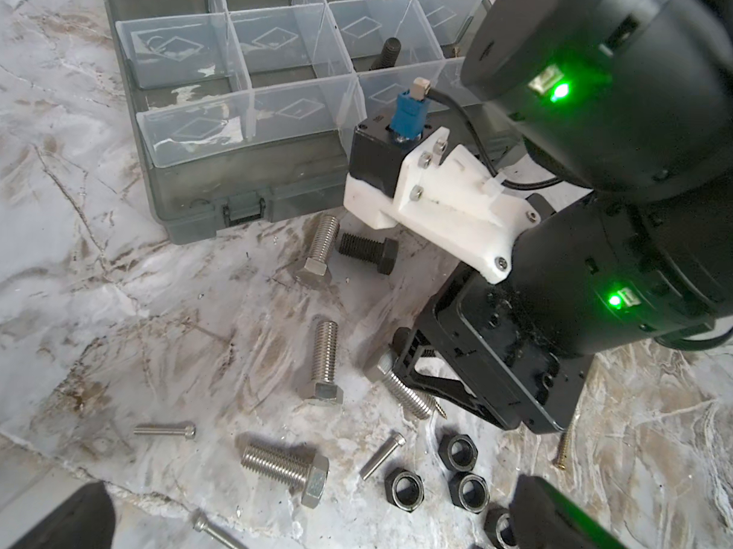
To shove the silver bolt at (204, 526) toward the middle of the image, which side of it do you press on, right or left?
left

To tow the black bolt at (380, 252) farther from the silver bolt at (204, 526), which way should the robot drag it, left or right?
right

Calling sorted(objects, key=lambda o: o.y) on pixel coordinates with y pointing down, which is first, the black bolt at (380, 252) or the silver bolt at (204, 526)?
the black bolt

